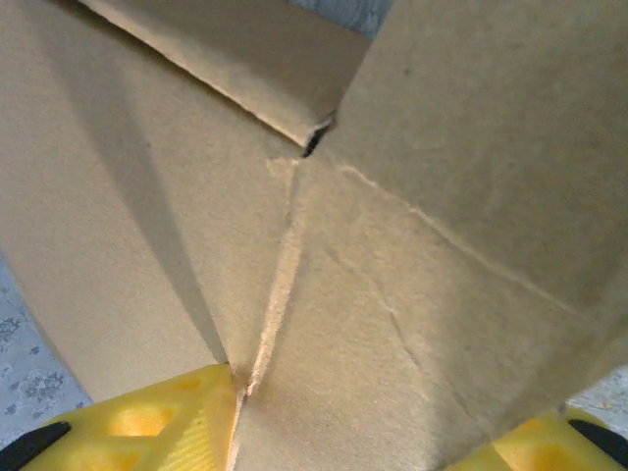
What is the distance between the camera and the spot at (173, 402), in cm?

7.6cm

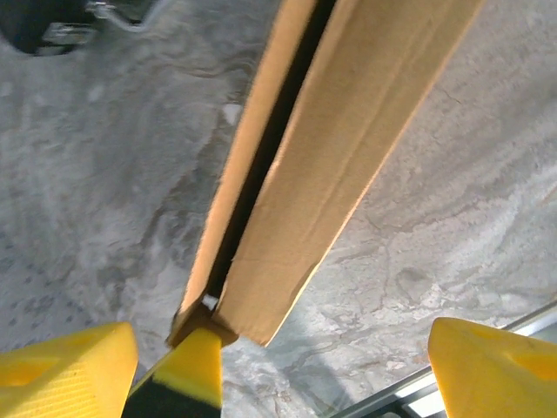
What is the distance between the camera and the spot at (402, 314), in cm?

31.2cm

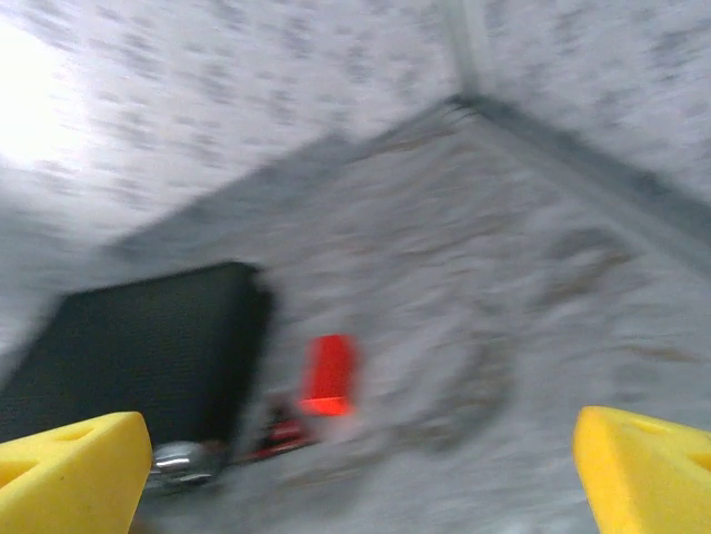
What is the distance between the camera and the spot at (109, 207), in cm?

57.4cm

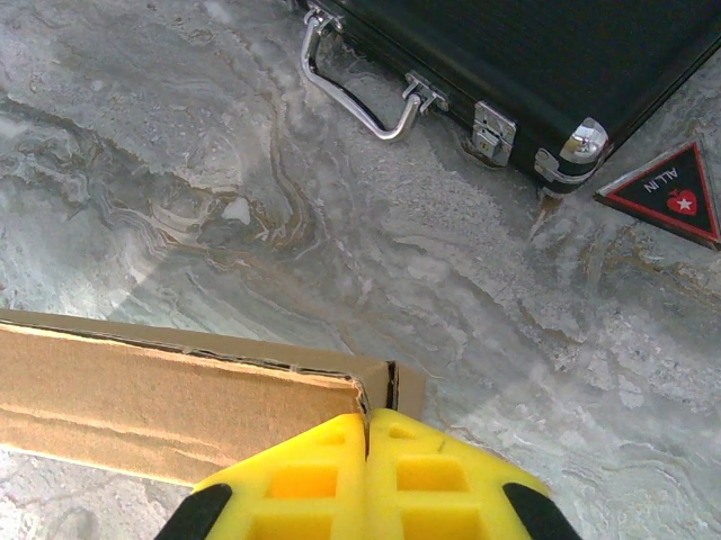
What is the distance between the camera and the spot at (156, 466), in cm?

12.5cm

